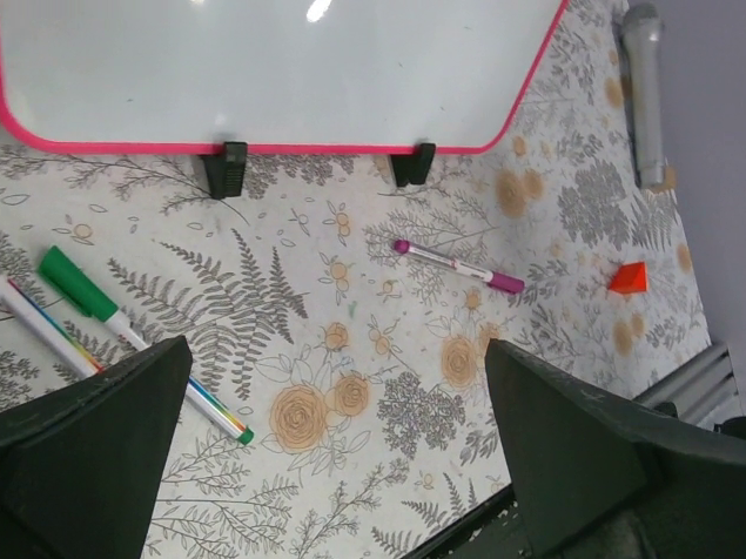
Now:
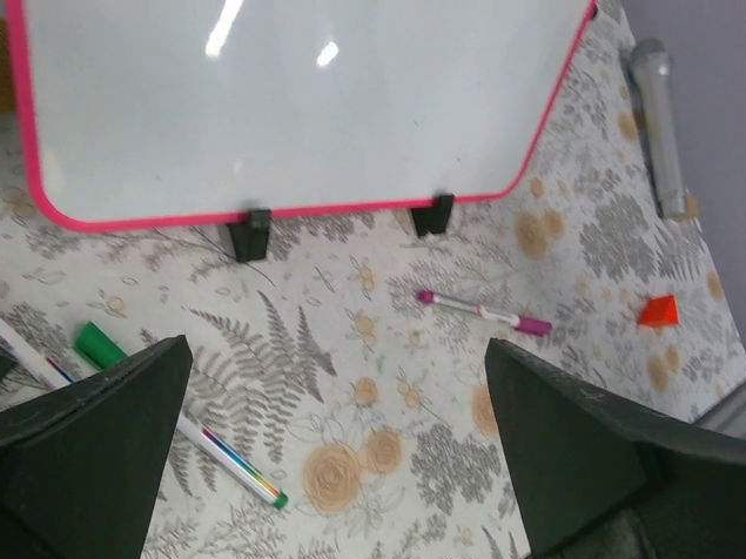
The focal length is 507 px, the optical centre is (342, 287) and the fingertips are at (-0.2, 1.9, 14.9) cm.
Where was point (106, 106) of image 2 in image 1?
[73, 17]
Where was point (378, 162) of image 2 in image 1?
[361, 104]
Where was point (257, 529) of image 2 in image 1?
[222, 462]
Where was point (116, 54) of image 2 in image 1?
out of view
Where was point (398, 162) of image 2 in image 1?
[382, 107]
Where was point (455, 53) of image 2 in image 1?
out of view
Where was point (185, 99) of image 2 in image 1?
[159, 17]
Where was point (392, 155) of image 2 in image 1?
[375, 98]
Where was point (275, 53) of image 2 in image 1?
out of view
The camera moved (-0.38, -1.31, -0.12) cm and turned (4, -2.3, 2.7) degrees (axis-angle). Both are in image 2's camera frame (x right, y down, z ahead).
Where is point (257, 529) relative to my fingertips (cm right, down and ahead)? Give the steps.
Same point in image 1: (222, 462)
Lens distortion: small
Without the rotation = (222, 462) rotated by (-4, 2.3, -2.7) degrees = (250, 506)
Shift in y = 506 − 529 = -23 px
Pixels from centre = 506 − 287 = 219 px
Depth = (focal length × move down − pixels from centre × move ahead) / shift = (507 × (-1.31) − 219 × (-0.12)) / (-23) = (-664.17 − (-26.28)) / (-23) = -637.89 / (-23) = 27.7 cm
Right of the camera = (x − centre x) × depth / focal length = (257 − 342) × 27.7 / 507 = -4.6 cm
Down from the camera = (y − centre y) × depth / focal length = (529 − 287) × 27.7 / 507 = 13.2 cm
Offset = (right, down, depth) − fingertips = (-4.6, 13.2, 27.7) − (-0.2, 1.9, 14.9) = (-4.4, 11.3, 12.8) cm
Is that point where the fingertips would close? no
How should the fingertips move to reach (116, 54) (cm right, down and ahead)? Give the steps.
Same point in image 1: out of view, so can't triangulate
Depth ≈ 20.8 cm
Right of the camera = (x − centre x) × depth / focal length = (116 − 342) × 20.8 / 507 = -9.3 cm
Down from the camera = (y − centre y) × depth / focal length = (54 − 287) × 20.8 / 507 = -9.6 cm
Offset = (right, down, depth) − fingertips = (-9.3, -9.6, 20.8) − (-0.2, 1.9, 14.9) = (-9.1, -11.5, 5.9) cm
Is that point where the fingertips would close? no
